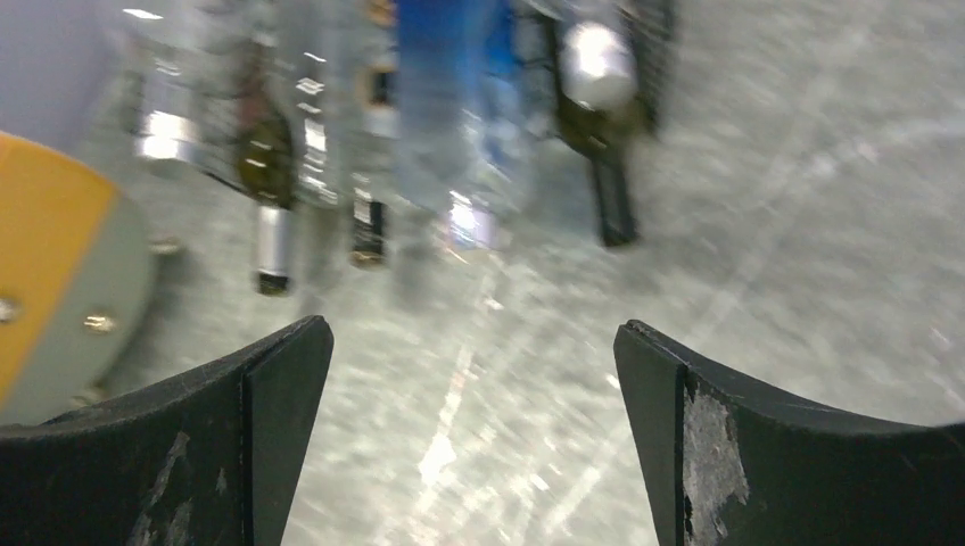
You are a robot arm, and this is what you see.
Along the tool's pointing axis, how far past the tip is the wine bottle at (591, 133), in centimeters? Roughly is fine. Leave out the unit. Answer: 23
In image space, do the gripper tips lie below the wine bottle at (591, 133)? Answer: yes
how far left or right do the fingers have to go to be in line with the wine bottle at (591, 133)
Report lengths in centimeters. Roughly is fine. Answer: right: 8
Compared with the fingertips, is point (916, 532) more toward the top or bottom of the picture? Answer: bottom
